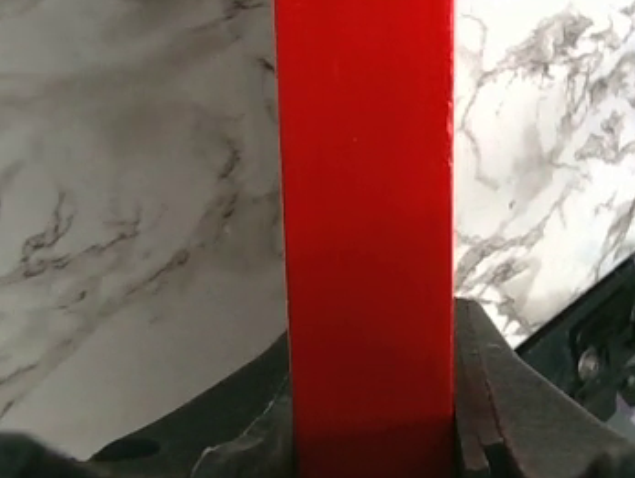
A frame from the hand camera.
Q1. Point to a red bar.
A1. <365, 54>

